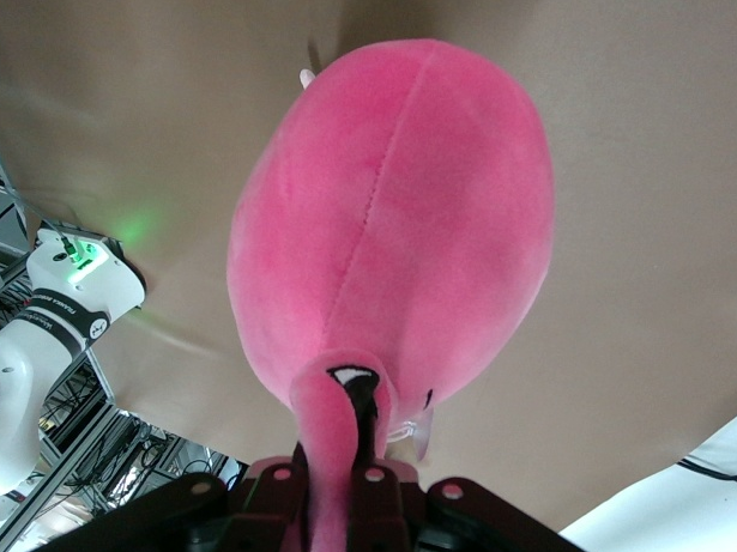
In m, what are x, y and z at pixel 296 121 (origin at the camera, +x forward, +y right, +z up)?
(0.176, -0.027, 0.058)

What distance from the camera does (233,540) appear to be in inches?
3.44

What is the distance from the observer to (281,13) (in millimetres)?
450

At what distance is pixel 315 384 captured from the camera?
0.411ft

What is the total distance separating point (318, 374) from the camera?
0.420 ft

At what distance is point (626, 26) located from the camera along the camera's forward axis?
0.371 m

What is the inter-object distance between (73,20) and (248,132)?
0.751 feet

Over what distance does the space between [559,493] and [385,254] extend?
3.077 feet

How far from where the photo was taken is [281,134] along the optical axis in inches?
7.04

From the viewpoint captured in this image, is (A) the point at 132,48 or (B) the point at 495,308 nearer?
(B) the point at 495,308

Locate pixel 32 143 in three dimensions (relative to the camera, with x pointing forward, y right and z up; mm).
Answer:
(696, -504, 200)

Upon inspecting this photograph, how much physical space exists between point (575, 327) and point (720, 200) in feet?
0.738

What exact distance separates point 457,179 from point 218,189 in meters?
0.538

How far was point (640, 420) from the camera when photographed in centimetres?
68.0

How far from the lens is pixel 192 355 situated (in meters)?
0.987

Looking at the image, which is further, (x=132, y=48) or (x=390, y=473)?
(x=132, y=48)

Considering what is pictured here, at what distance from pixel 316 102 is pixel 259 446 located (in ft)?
3.883

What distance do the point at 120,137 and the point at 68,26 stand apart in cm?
13.5

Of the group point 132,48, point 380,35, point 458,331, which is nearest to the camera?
point 458,331

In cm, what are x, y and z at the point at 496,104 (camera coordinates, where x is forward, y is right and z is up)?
(18.6, 5.1, 6.8)

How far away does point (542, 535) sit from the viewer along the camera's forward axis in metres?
0.094

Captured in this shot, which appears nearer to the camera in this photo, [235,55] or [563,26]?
[563,26]

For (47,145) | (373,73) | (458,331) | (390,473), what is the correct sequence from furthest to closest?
(47,145), (373,73), (458,331), (390,473)
